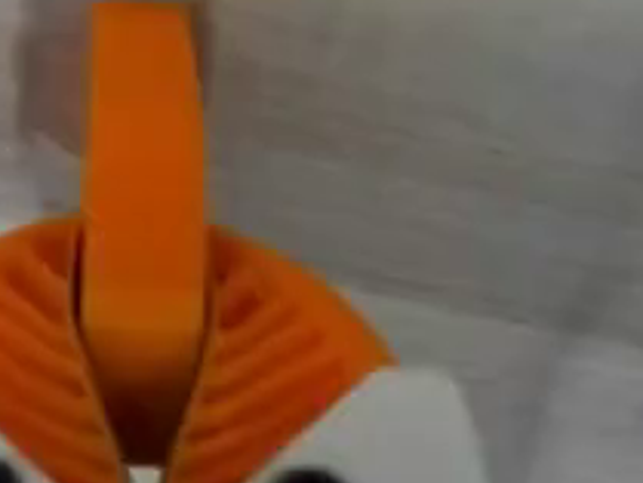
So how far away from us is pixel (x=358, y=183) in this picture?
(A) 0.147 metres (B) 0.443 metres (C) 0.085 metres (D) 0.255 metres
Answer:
D
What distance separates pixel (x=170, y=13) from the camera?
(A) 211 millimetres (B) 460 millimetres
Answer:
A
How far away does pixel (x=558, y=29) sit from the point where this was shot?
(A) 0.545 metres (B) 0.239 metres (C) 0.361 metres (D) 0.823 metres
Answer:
B
